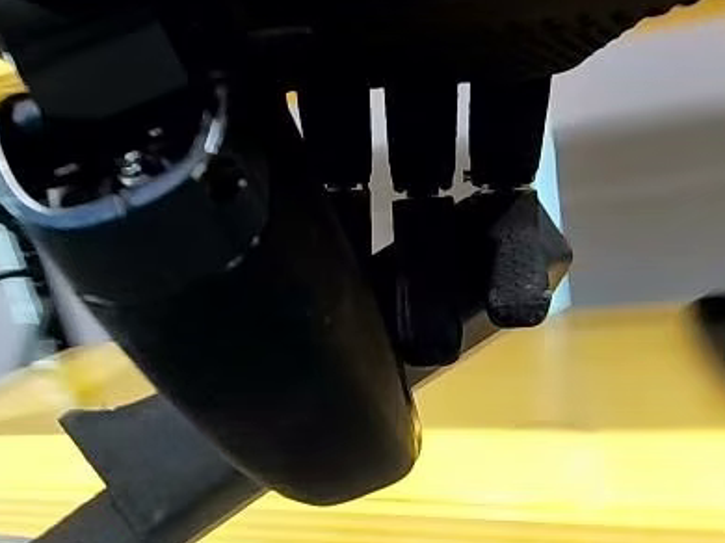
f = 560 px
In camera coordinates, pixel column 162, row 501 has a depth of 12.9 centimeters.
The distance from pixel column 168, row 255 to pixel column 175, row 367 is 1.6 centimeters.
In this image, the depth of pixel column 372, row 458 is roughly 8.7 centimeters.
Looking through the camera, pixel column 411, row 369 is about 11.1 centimeters away.
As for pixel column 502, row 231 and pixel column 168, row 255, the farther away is pixel column 502, row 231.
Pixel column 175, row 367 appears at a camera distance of 6.6 centimeters.
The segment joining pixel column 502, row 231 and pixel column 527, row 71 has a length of 4.4 centimeters.
